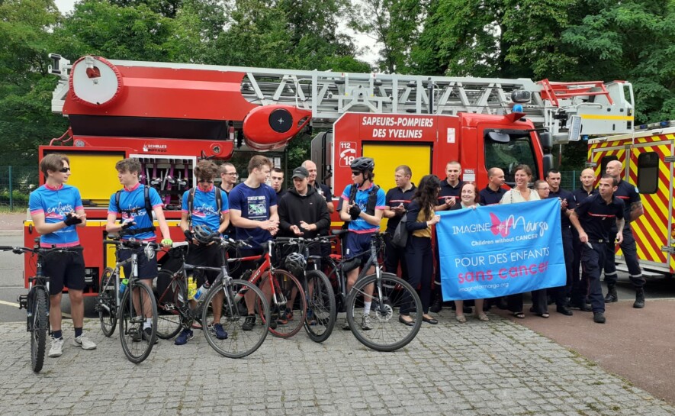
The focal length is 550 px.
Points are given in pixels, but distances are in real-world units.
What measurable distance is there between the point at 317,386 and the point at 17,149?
27301 millimetres

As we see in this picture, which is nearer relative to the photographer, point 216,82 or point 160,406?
point 160,406

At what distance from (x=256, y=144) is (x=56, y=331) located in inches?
150

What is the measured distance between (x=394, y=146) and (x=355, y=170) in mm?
1513

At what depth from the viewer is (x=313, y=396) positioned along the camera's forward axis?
4426 millimetres

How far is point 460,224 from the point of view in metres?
6.86

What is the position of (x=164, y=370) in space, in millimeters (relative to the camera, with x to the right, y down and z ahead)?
(-1574, 1477, 5020)

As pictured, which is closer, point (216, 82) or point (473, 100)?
point (216, 82)

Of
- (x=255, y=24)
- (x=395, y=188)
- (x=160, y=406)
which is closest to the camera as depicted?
(x=160, y=406)

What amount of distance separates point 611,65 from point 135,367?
1780 cm

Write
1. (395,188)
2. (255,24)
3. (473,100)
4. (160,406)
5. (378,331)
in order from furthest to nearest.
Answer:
(255,24) → (473,100) → (395,188) → (378,331) → (160,406)

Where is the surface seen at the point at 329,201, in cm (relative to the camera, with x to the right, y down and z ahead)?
(-10, -8, 748)

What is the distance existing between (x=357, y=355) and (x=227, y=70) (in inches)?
188

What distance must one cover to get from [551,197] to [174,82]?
215 inches

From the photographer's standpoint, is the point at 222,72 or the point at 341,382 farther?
the point at 222,72

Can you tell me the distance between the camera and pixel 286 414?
4.11 metres

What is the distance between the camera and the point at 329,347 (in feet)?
18.6

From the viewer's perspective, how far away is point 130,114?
24.9 feet

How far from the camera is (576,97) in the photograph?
382 inches

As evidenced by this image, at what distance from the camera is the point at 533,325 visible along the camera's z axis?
667 centimetres

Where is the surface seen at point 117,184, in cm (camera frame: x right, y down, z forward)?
(-281, -30, 706)

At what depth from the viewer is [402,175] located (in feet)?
22.3

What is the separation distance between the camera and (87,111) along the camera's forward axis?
748 centimetres
